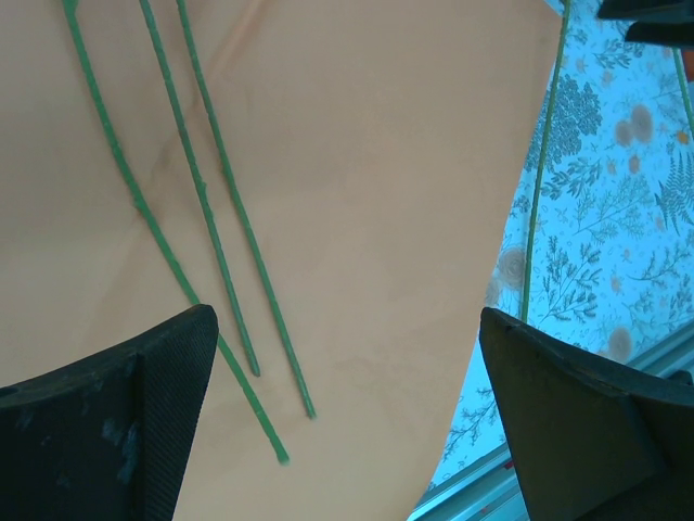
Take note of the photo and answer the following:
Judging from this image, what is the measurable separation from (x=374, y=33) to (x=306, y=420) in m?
0.307

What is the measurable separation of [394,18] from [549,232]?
0.250m

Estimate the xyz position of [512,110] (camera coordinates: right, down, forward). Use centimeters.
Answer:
(16.5, -14.7, 41.0)

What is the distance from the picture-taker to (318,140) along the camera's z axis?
0.317 metres

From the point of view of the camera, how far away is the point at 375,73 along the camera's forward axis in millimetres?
343

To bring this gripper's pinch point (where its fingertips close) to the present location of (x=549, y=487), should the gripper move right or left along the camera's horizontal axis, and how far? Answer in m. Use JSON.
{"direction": "right", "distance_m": 0.046}

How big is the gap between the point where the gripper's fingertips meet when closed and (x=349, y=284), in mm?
174

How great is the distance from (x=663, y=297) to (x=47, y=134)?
0.628 m

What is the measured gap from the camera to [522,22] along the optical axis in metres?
0.422

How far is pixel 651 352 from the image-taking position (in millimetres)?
491

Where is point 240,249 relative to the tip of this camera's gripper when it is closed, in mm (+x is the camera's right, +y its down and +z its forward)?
(-71, -27, 139)

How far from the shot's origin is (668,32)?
0.345 meters

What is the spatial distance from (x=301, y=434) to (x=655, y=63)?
60.2 centimetres

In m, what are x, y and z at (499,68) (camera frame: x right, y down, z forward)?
(0.150, -0.185, 0.405)

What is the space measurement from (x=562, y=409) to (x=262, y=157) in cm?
25.5

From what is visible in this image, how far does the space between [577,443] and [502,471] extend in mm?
355

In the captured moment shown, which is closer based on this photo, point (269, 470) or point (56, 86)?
point (56, 86)

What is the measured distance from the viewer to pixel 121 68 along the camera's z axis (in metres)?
0.262

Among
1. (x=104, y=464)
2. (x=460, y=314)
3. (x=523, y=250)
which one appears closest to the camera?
(x=104, y=464)

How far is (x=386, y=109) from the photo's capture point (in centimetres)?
34.6

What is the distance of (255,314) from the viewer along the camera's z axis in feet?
0.955

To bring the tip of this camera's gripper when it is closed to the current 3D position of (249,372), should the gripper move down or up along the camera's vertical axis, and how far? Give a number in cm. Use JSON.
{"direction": "down", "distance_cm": 5.7}

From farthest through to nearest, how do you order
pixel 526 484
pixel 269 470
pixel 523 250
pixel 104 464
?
1. pixel 523 250
2. pixel 269 470
3. pixel 526 484
4. pixel 104 464

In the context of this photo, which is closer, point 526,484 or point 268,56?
point 526,484

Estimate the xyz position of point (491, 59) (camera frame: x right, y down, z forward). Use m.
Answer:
(0.142, -0.192, 0.401)

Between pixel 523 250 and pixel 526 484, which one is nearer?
pixel 526 484

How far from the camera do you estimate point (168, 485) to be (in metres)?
0.111
